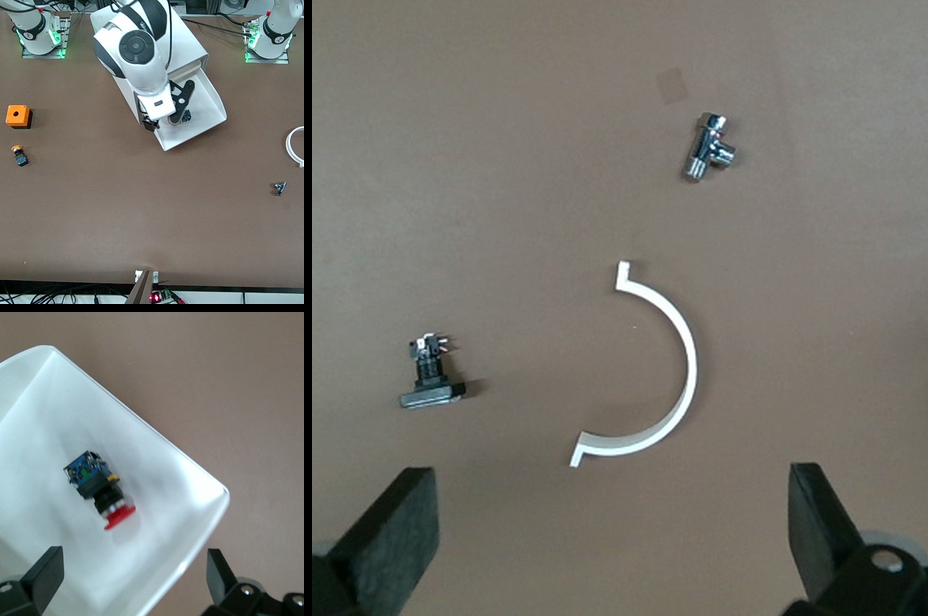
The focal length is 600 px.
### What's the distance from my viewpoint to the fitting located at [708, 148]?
roughly 0.534 m

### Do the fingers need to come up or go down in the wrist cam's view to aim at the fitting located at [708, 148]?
up

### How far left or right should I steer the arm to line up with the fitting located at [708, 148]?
right by 0.058 m

